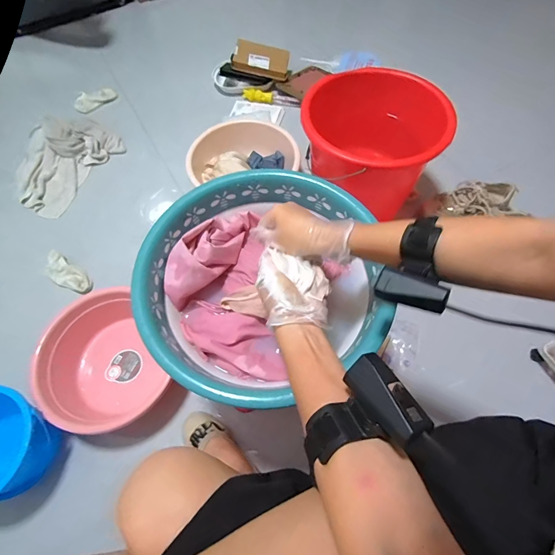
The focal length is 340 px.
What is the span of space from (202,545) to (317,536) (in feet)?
0.300

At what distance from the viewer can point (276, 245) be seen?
436mm

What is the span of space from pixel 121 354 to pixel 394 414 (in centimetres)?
74.1

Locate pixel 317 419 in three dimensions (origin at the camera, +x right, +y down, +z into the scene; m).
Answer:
(0.033, 0.116, 0.275)

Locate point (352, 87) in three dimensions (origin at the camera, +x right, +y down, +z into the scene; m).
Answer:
(0.193, -0.491, 0.865)

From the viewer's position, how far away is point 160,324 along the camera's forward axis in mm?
474

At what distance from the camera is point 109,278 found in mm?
907

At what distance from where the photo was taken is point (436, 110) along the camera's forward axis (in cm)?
83.6

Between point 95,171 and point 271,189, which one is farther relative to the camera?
point 95,171

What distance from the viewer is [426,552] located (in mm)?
200

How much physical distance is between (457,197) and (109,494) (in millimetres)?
1382

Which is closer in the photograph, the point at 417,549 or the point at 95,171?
the point at 417,549

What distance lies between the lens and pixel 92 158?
1.120 meters

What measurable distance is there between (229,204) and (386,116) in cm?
56.7

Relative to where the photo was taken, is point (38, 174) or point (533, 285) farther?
point (38, 174)

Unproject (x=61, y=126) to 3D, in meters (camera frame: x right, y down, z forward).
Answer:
(-0.714, -0.501, 1.111)

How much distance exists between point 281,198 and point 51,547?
1.096 m

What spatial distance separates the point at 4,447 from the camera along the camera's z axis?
699 millimetres

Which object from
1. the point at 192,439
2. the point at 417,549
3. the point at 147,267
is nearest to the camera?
the point at 417,549

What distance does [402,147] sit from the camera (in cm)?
93.5

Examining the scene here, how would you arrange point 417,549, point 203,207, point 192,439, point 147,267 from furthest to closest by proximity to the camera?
1. point 192,439
2. point 203,207
3. point 147,267
4. point 417,549

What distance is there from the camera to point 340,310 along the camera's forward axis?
53.4 cm

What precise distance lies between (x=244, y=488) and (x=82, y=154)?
1183mm
